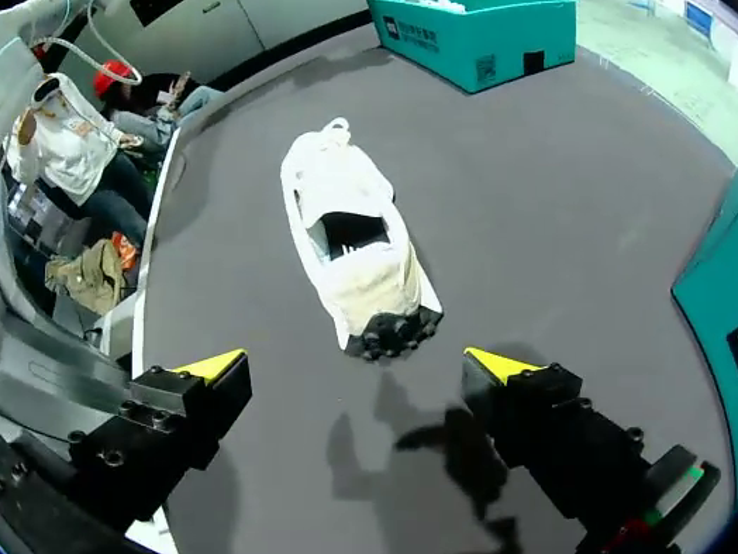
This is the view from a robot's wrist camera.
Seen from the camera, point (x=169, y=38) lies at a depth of 1.328 m.
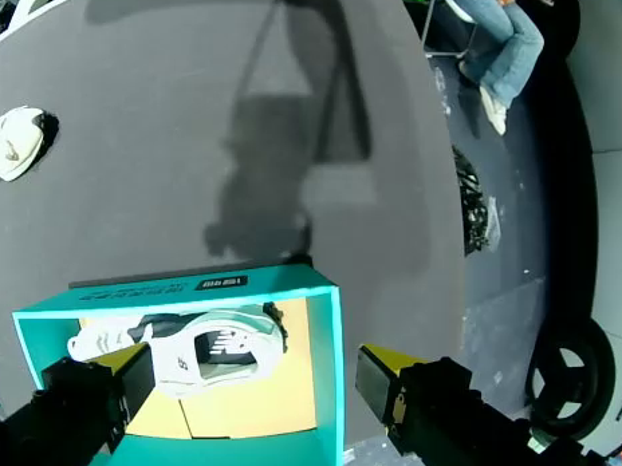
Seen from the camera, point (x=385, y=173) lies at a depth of 0.406 m.
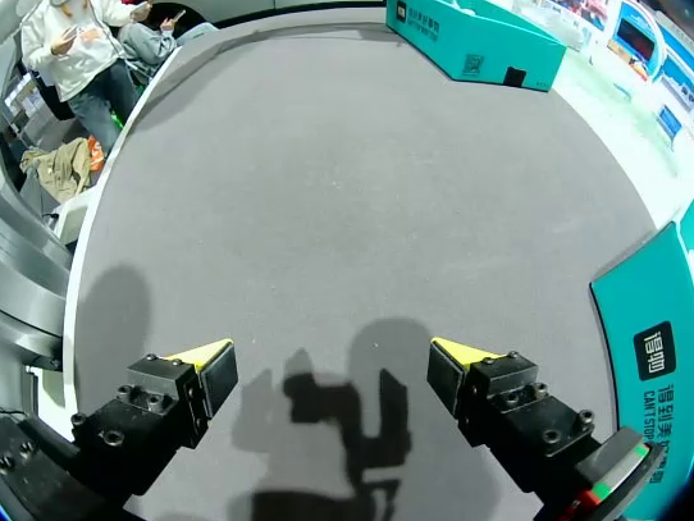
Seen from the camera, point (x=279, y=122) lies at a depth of 0.324 m.
